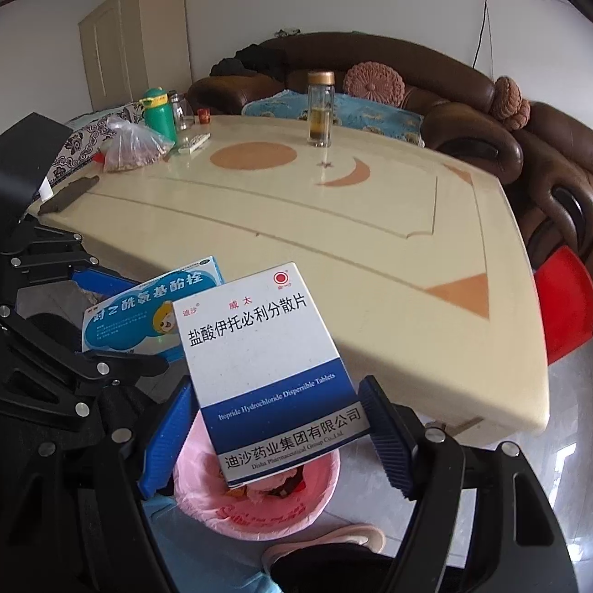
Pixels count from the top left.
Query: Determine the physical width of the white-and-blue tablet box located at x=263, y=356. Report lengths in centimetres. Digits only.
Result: 5.9
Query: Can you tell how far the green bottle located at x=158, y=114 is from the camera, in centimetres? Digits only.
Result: 57.7
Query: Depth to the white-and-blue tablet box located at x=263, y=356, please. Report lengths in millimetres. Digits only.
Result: 110
